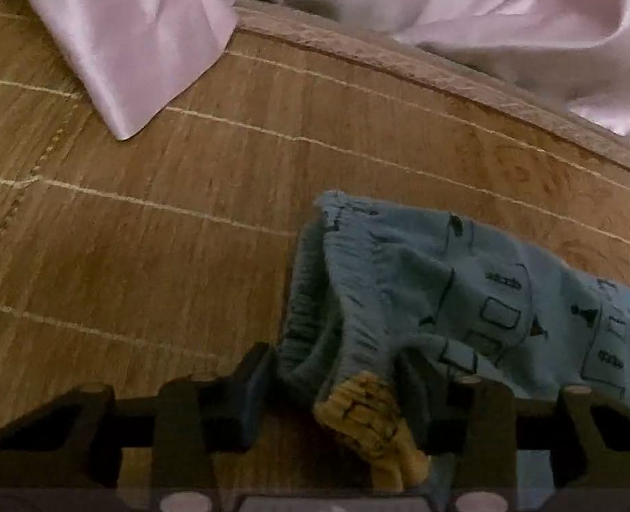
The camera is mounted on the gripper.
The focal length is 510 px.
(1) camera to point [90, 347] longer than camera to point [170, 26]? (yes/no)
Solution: No
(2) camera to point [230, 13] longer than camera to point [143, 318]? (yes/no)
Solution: Yes
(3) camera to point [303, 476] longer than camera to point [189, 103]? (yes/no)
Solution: No
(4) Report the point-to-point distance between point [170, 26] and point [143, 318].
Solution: The estimated distance from point [143, 318] to point [170, 26] is 14.5 centimetres.
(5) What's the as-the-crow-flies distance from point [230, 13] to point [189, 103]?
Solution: The real-world distance between point [230, 13] and point [189, 103] is approximately 8.3 centimetres.
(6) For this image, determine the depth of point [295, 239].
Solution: Seen from the camera, point [295, 239] lies at a depth of 20.8 centimetres.
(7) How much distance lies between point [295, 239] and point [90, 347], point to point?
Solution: The straight-line distance between point [295, 239] and point [90, 347] is 9.4 centimetres.
